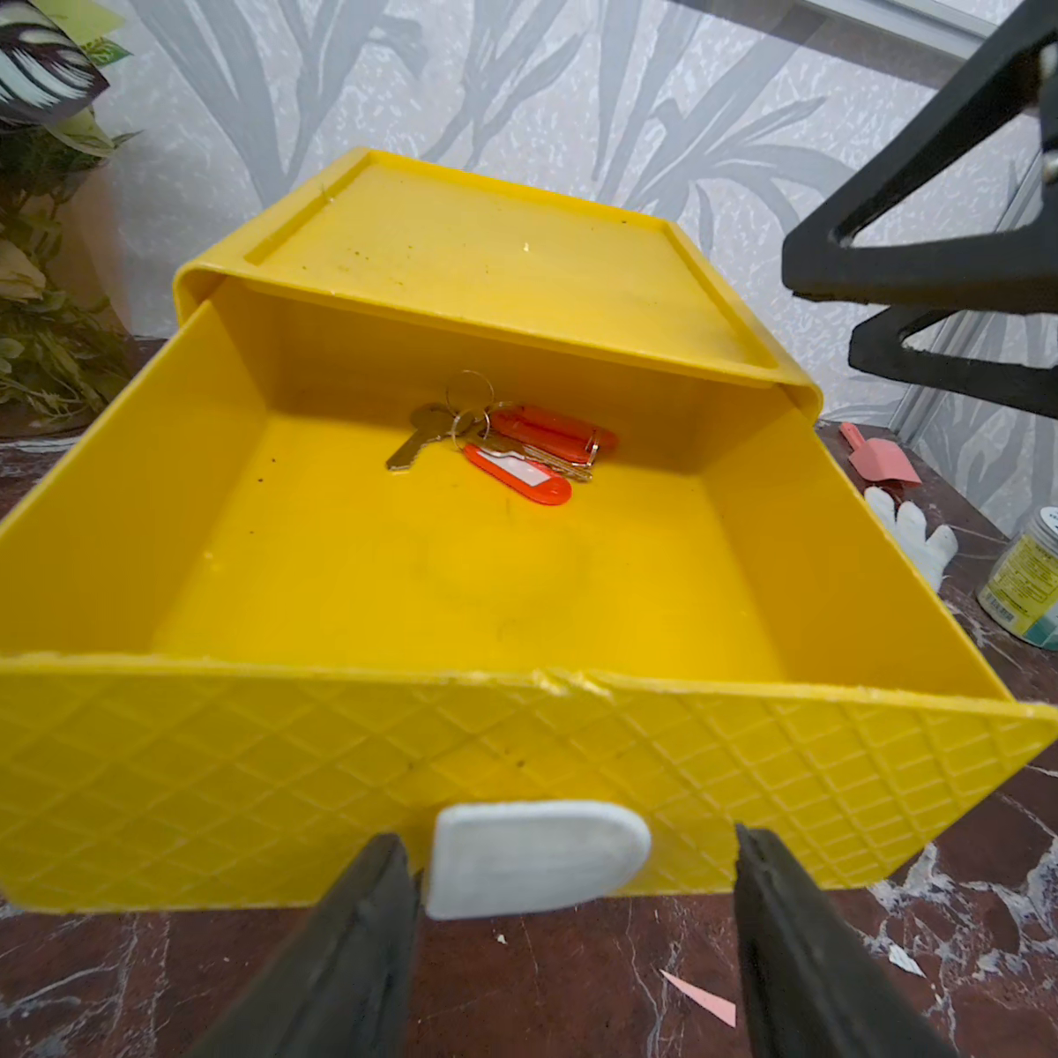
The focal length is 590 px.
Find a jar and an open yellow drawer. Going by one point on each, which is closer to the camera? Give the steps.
Jar: pixel (1056, 577), depth ≈ 47.8 cm
Open yellow drawer: pixel (370, 788), depth ≈ 9.4 cm
Depths: 9.4 < 47.8
Closer: open yellow drawer
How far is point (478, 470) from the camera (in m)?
0.219
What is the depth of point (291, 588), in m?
0.167
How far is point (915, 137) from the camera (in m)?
0.143
